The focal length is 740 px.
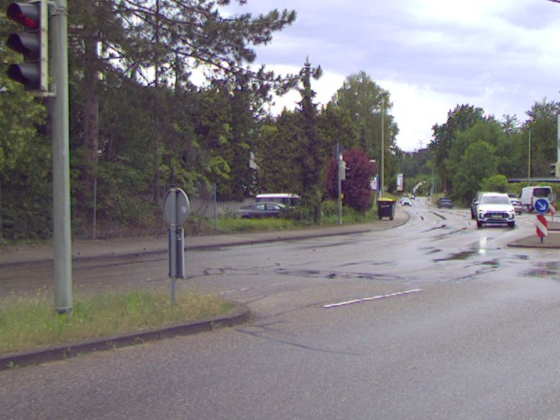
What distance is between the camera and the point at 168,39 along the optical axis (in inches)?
792

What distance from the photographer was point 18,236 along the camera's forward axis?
18466 millimetres

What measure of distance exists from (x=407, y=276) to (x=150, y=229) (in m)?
11.3

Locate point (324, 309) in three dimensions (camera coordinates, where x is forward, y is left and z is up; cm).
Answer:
(929, -54, -119)

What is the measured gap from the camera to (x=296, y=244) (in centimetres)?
3200

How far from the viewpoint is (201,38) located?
65.5ft

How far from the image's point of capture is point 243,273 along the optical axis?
568 inches

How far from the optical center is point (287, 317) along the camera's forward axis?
343 inches

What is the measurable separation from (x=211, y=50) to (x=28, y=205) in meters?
6.39

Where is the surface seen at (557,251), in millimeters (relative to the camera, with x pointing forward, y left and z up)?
(20274, -7432, -1050)

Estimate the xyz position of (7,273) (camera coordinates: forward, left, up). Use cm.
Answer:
(1518, 566, -126)

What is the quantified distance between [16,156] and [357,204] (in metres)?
25.7

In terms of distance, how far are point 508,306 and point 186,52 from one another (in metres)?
14.6

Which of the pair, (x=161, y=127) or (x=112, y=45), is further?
(x=161, y=127)

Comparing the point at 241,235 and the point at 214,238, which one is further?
the point at 241,235

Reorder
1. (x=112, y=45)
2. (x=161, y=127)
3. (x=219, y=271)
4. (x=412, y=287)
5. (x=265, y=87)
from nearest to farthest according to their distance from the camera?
1. (x=412, y=287)
2. (x=219, y=271)
3. (x=112, y=45)
4. (x=265, y=87)
5. (x=161, y=127)

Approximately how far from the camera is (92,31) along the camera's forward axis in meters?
18.8

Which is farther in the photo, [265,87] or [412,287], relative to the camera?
[265,87]

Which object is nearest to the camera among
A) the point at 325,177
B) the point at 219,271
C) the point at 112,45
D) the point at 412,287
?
the point at 412,287

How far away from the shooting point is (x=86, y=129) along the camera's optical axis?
70.9ft

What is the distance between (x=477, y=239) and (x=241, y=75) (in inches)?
789

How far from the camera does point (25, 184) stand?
729 inches

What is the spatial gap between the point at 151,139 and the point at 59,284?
16789 millimetres
